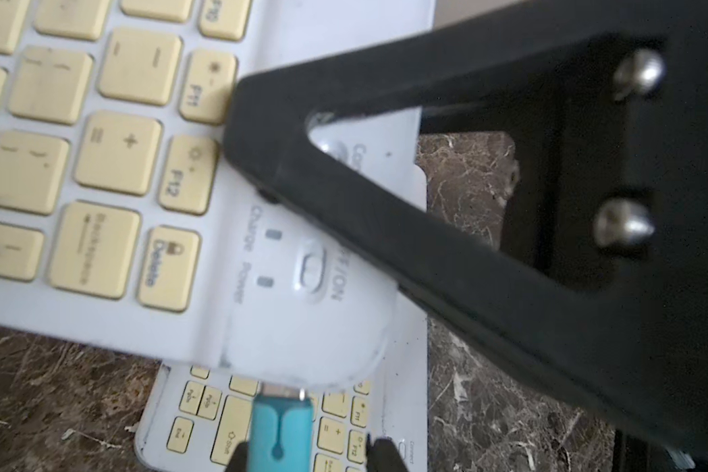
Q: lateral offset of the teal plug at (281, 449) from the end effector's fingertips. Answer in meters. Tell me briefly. Best guess: 0.005 m to the left.
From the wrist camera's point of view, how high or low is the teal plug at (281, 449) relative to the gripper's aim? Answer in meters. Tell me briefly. Approximately 0.021 m up.
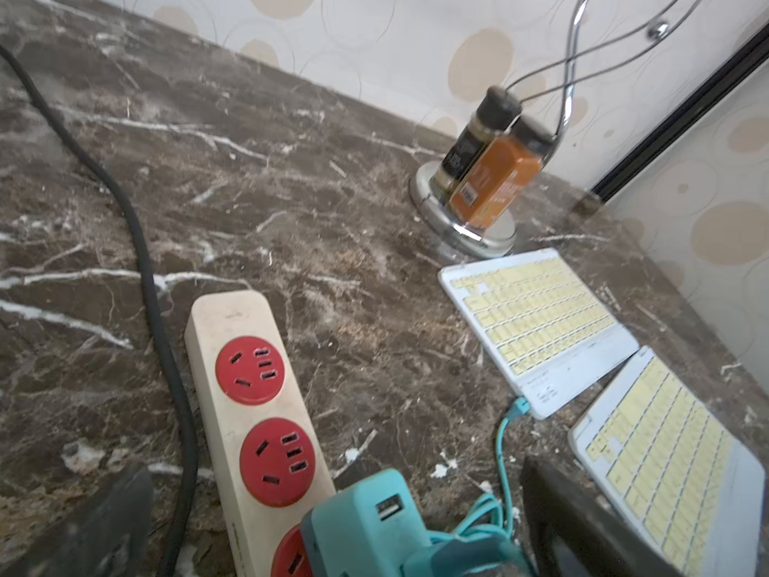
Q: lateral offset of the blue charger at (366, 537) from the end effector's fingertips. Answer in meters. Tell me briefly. Best guess: 0.011 m to the right.
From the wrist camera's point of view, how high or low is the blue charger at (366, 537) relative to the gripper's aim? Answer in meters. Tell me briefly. Approximately 0.041 m down.
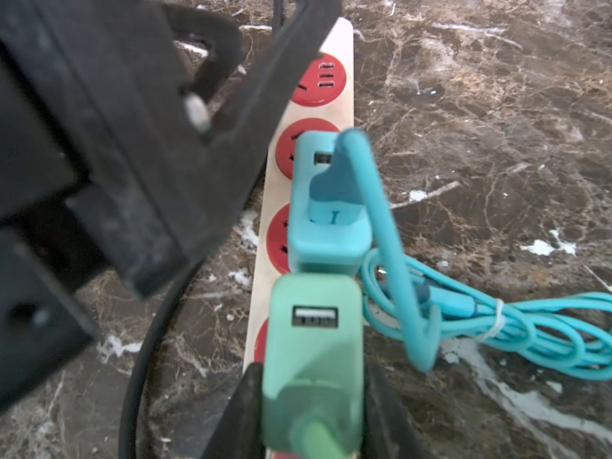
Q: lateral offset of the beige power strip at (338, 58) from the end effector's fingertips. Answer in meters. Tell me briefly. Best guess: 0.014 m to the right.
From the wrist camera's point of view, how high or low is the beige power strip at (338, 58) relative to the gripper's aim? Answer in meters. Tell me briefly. Approximately 0.073 m up.
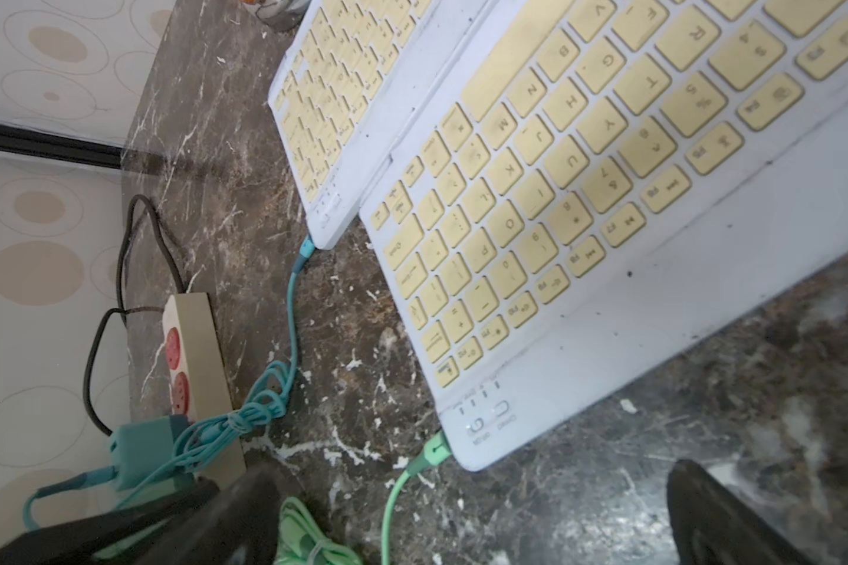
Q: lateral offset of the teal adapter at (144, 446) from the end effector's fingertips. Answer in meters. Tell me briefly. Best guess: 0.249 m to the left.
